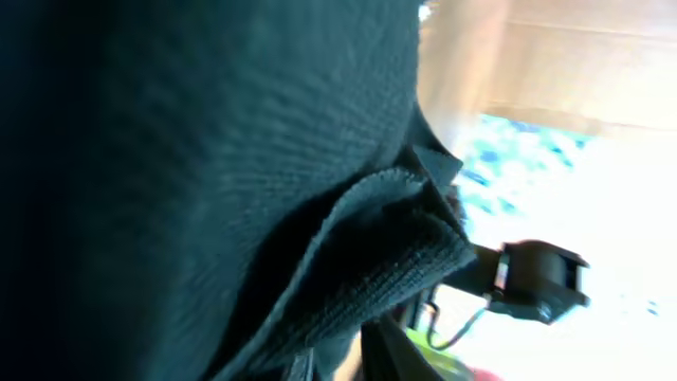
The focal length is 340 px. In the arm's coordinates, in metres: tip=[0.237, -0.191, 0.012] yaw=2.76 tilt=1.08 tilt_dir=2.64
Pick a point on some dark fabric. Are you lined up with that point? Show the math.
Dark fabric: pixel (203, 115)
Going straight down, the gripper lands at: (242, 269)
Offset right in the picture ≈ -0.023 m
Offset up in the picture ≈ 0.063 m
Picture right, in the arm's axes = (cos(yaw), sin(yaw)) = (cos(2.76), sin(2.76)) = (-0.928, 0.372)
Picture up, in the arm's axes = (-sin(yaw), cos(yaw)) = (-0.372, -0.928)
Move = offset right × picture right + offset up × picture up = -0.023 × (-0.928, 0.372) + 0.063 × (-0.372, -0.928) = (-0.002, -0.067) m
New position = tip + move = (0.237, -0.191) + (-0.002, -0.067) = (0.235, -0.258) m
Distance to move = √((-0.002)² + (-0.067)²) = 0.067 m
Lined up (within 0.02 m)? 0.067 ≥ 0.02, so no
